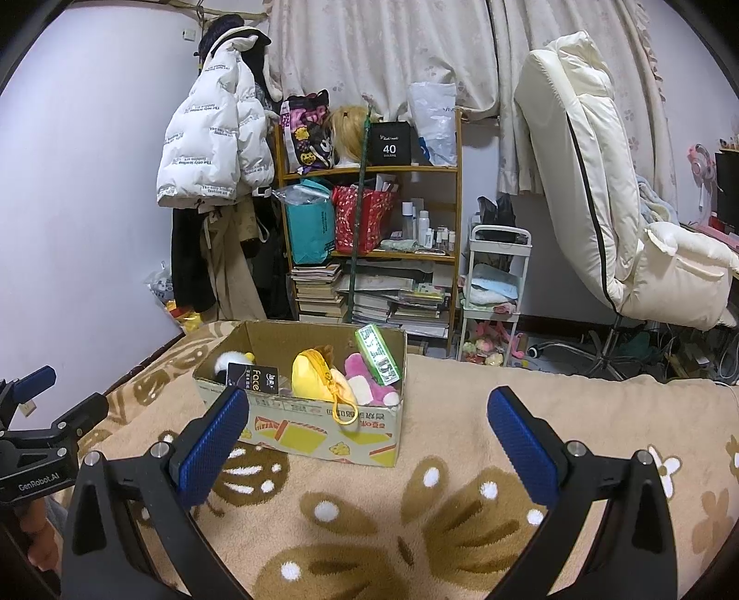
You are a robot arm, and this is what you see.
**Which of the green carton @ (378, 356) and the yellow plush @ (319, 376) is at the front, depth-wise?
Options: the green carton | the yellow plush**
the yellow plush

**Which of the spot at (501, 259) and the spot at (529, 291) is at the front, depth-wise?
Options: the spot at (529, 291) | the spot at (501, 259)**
the spot at (501, 259)

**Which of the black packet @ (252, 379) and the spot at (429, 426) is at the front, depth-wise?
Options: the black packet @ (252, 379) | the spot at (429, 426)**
the black packet @ (252, 379)

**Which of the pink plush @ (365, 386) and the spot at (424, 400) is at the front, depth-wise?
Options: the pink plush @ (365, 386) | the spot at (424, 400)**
the pink plush @ (365, 386)

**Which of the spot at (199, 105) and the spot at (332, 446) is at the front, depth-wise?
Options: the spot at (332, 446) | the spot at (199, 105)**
the spot at (332, 446)

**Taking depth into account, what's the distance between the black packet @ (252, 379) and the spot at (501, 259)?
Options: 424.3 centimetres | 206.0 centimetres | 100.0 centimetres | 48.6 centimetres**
100.0 centimetres

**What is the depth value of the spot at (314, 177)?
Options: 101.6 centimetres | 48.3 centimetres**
101.6 centimetres

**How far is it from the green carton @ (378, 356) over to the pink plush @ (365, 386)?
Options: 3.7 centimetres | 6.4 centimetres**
3.7 centimetres

